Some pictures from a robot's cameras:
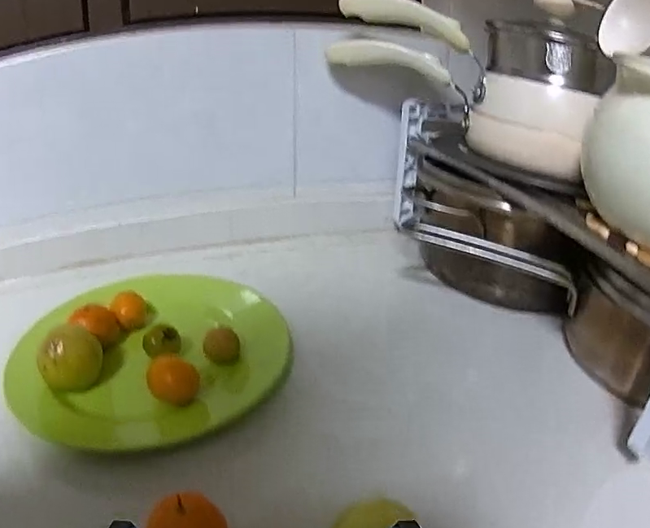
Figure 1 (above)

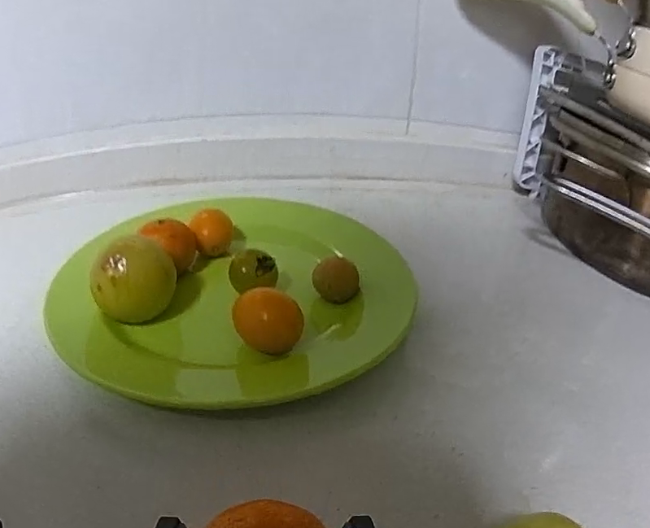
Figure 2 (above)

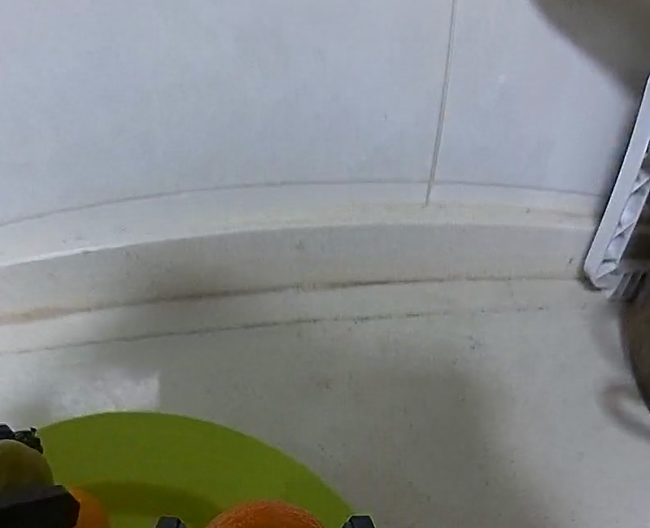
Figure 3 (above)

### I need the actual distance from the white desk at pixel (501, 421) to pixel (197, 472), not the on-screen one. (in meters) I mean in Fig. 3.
0.150

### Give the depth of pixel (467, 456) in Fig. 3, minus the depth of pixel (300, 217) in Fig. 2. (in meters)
-0.156

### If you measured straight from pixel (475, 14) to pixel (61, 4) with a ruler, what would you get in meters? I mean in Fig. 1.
0.464

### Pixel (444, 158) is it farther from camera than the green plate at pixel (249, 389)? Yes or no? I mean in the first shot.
Yes

